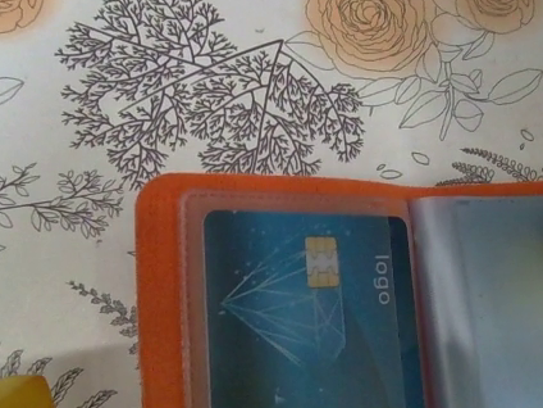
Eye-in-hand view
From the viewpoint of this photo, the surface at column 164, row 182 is 13.0 cm away.
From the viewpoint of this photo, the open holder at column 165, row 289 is 10.8 cm away.
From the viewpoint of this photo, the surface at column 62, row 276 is 12.8 cm away.
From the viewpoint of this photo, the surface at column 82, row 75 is 13.8 cm away.
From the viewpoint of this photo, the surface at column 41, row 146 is 13.3 cm away.
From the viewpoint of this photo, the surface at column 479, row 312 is 12.5 cm away.
